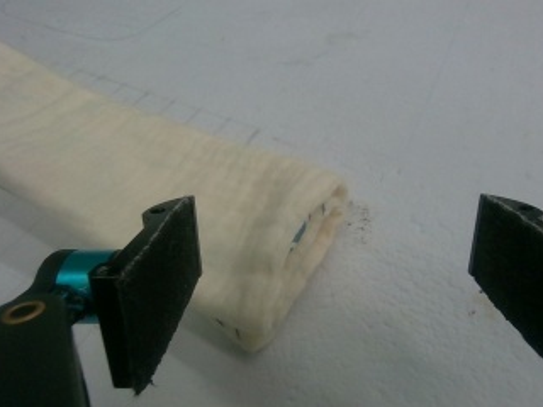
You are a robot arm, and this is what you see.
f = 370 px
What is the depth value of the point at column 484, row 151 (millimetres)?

approximately 177 mm

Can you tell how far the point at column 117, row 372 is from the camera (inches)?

approximately 2.7 in

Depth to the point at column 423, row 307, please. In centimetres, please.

approximately 13.3 cm

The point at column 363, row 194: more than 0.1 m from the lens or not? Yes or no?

yes

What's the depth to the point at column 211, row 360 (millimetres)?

approximately 129 mm

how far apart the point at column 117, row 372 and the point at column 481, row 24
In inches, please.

approximately 11.9 in

